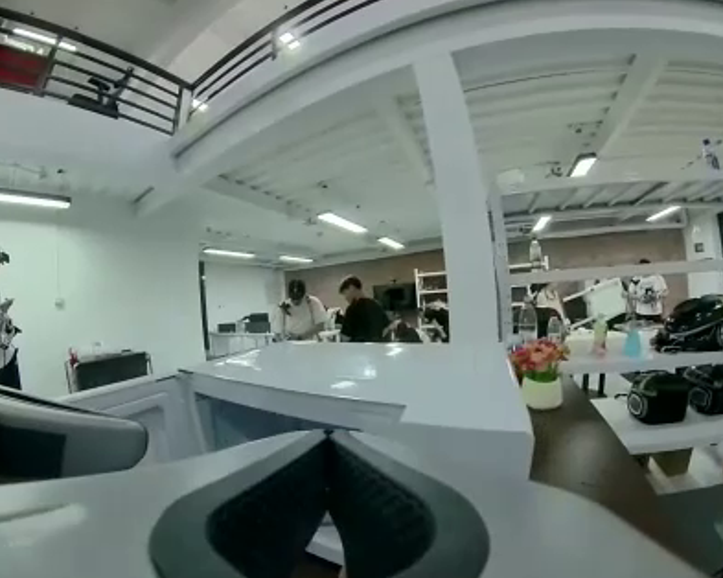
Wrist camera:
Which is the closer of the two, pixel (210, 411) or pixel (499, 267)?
Pixel (210, 411)
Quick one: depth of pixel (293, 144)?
About 2.34 m
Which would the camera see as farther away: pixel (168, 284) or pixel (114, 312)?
Pixel (168, 284)
